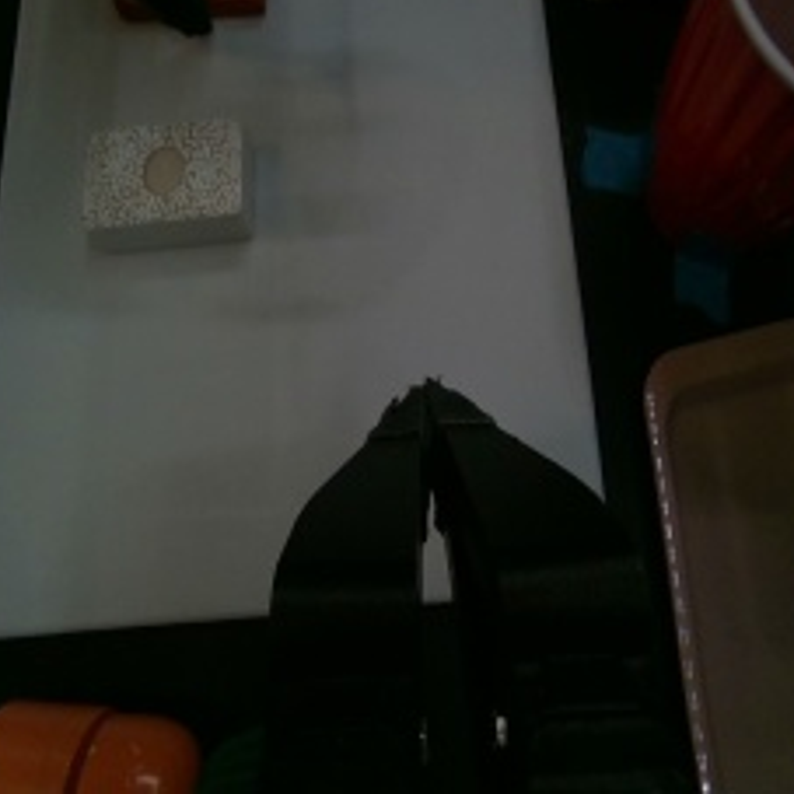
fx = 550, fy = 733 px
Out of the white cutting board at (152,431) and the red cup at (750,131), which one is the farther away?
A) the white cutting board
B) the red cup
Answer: A) the white cutting board
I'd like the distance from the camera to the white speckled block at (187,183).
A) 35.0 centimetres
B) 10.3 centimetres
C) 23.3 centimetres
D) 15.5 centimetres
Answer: C) 23.3 centimetres
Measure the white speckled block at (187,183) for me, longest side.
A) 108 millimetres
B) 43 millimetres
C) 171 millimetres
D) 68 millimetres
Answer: D) 68 millimetres
